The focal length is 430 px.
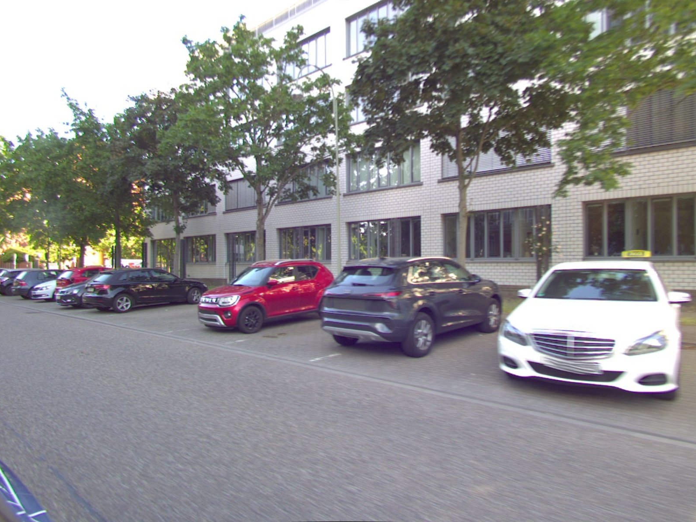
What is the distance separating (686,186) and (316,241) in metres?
16.5

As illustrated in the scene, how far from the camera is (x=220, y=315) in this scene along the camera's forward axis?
9.44m

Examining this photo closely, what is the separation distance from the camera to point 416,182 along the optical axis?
2018 cm

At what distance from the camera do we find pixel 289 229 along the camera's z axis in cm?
2595

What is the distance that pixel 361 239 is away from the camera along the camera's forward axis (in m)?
22.7

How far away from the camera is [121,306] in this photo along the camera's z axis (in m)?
14.3

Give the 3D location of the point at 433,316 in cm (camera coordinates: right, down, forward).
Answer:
(143, 89, 725)

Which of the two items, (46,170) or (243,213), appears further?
(243,213)

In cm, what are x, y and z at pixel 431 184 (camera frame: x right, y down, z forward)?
(374, -333, 1938)

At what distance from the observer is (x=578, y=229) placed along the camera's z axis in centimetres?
1551

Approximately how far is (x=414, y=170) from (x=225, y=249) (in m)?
15.5

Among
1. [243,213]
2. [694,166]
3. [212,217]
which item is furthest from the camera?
[212,217]

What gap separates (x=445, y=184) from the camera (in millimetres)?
18985

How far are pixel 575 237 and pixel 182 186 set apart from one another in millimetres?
17428

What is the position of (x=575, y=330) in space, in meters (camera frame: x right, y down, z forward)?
(2.45, 0.73, 4.68)

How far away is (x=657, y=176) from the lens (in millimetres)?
14008

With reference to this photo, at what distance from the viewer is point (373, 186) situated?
22.2 metres

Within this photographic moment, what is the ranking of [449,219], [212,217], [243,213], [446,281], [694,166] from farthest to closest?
[212,217] > [243,213] > [449,219] > [694,166] > [446,281]

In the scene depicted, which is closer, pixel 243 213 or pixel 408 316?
pixel 408 316

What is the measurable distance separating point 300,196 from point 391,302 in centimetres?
1513

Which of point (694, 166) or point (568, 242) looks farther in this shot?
point (568, 242)

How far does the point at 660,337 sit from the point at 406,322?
10.5ft

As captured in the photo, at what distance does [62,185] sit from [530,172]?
2311 centimetres
